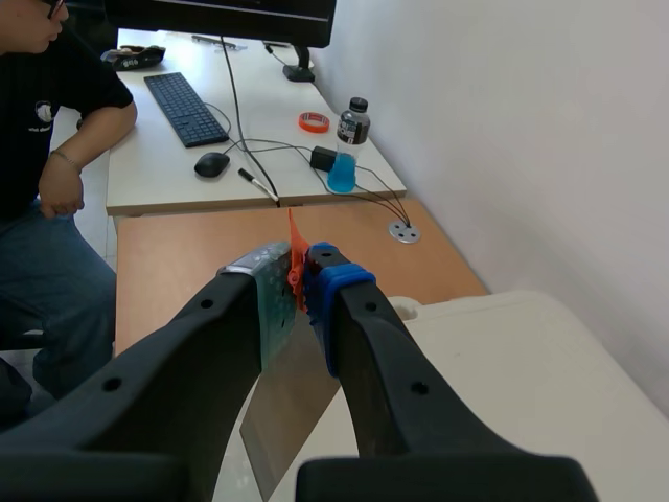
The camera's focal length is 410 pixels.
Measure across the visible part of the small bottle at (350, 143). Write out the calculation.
Actual size: about 22.6 cm
Edge pixels: (338, 192), (361, 99)
Size in the image = sqrt((361 - 338)^2 + (192 - 99)^2) = 96 px
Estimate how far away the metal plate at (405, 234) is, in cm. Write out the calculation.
Actual size: about 7.6 cm
Edge pixels: (389, 226), (420, 239)
Size in the image = sqrt((420 - 389)^2 + (239 - 226)^2) = 34 px
Distance from the camera = focal length * actual size / size in the image = 410 * 7.6 / 34 = 91.6 cm
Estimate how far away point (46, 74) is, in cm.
82.8
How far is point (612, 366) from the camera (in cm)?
47.7
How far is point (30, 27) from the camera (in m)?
0.714
